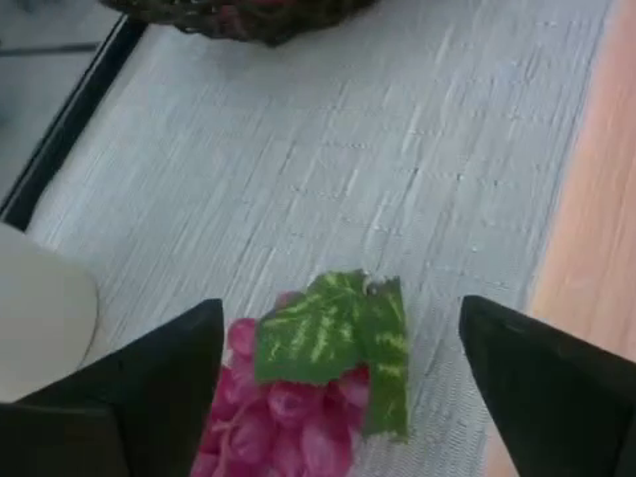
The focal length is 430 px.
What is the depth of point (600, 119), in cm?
18.3
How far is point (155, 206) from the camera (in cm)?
28.5
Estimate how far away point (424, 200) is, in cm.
20.3
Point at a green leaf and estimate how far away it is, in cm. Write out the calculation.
Position in the image: (310, 378)
Edge pixels: (308, 382), (311, 285)
Size in pixels = √((311 − 308)² + (382 − 285)²) = 97 px
True size ≈ 3.6 cm
Distance from the camera = focal length × true size / size in pixels = 430 × 3.6 / 97 = 16.0 cm
